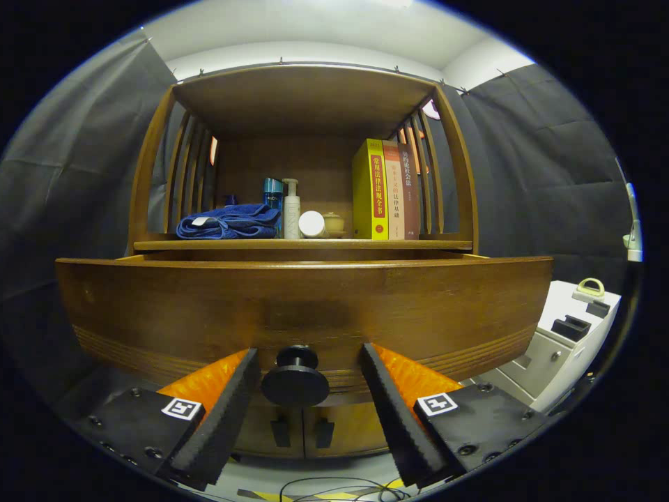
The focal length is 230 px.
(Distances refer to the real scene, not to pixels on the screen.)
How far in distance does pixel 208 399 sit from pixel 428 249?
0.36 metres

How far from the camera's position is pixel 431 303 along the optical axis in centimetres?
14.5

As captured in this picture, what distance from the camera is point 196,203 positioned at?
1.644 ft

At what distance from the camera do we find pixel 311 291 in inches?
5.20

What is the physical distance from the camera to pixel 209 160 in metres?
0.54

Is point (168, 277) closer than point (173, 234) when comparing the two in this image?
Yes

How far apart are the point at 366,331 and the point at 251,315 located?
7.4 cm

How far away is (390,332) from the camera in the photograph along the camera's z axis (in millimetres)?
143

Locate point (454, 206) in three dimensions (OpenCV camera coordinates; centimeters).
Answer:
(62.5, -26.8, 104.5)

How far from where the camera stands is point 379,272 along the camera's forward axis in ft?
0.45

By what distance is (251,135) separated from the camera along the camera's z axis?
23.80 inches

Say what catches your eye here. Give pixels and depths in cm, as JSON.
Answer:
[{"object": "countertop", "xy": [450, 245], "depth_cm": 32.7}, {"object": "small tan pot", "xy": [334, 223], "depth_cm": 58.8}, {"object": "folded blue towel", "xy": [231, 222], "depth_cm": 37.2}, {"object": "white pump bottle", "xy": [291, 209], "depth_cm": 60.7}]

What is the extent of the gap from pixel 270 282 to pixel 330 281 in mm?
35

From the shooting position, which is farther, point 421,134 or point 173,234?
point 421,134

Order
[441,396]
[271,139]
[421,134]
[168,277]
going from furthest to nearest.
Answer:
[271,139], [421,134], [168,277], [441,396]

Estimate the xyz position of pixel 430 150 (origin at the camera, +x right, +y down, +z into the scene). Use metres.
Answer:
(0.217, -0.254, 0.427)

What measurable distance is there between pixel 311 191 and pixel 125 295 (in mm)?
606

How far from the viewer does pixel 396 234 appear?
51.7 centimetres
